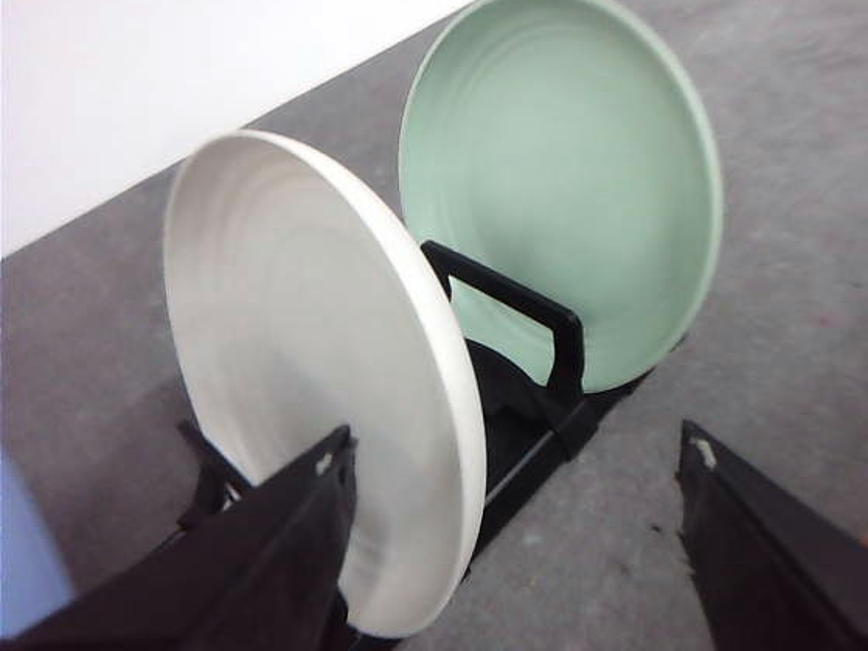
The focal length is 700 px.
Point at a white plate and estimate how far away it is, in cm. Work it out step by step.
Pixel: (312, 316)
Opposite edges: (181, 172), (472, 547)
Size in the image = √((472 − 181)² + (547 − 172)²) = 475 px
Physical size ≈ 19.2 cm
Distance from the camera = focal length × physical size / size in the image = 700 × 19.2 / 475 = 28.3 cm
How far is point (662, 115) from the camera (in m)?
0.325
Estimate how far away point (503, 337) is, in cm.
39.2
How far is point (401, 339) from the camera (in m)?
0.269
